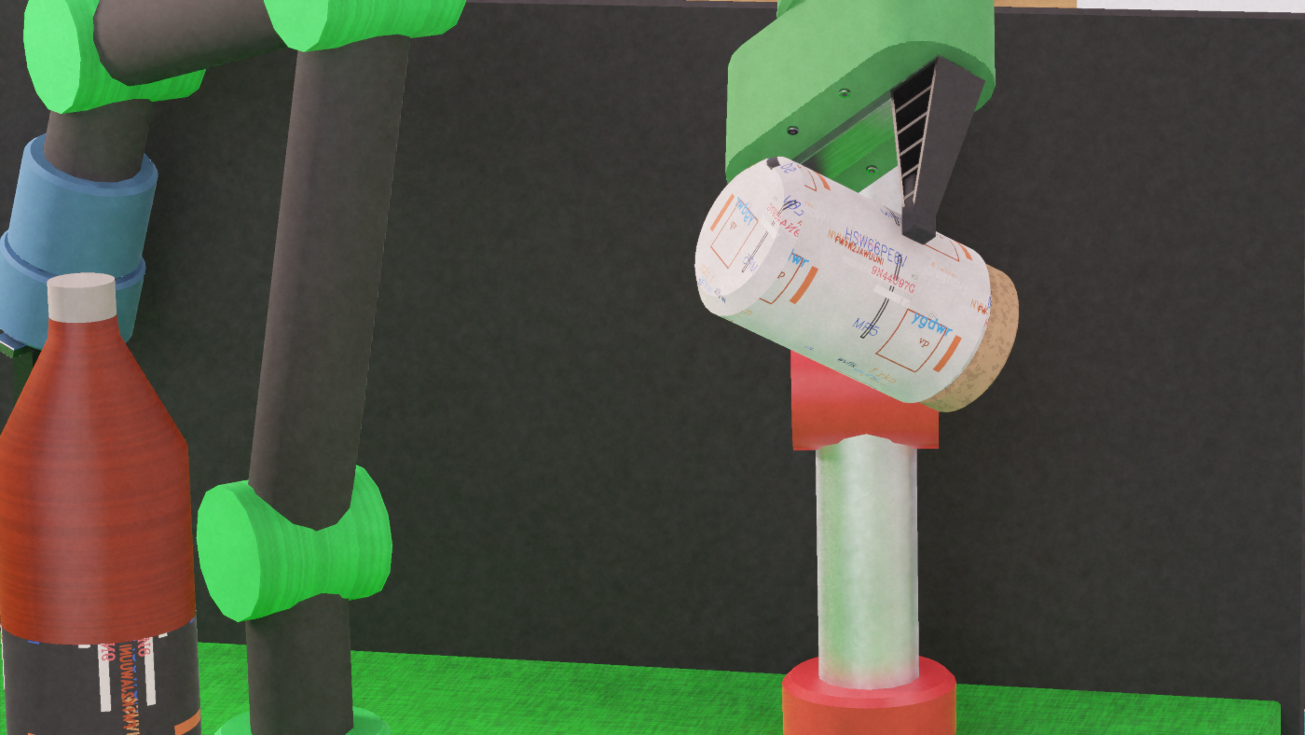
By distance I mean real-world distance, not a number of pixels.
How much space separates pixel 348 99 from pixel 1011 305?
0.40m

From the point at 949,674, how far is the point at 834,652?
6.4 centimetres

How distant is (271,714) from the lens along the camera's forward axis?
7.924 feet

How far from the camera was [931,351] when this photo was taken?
6.544 feet

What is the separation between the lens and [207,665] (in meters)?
2.66

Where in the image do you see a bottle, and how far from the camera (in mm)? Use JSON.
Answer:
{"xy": [95, 537], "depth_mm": 2162}

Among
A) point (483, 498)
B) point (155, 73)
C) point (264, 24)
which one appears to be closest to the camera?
point (264, 24)

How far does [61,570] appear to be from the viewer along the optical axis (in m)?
2.17

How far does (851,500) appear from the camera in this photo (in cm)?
245.7

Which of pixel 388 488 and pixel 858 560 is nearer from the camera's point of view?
pixel 858 560

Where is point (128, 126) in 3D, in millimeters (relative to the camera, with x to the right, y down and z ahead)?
(-273, -126, 2550)

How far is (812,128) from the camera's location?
205.5 centimetres

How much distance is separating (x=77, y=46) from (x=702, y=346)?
366 millimetres

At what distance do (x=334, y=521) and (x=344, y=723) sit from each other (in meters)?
0.11

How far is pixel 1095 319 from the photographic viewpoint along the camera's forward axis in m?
2.53

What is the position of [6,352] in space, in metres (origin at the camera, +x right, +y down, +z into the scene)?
(-0.342, -0.008, 2.591)

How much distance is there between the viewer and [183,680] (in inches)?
86.73

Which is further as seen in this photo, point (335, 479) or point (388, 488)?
point (388, 488)
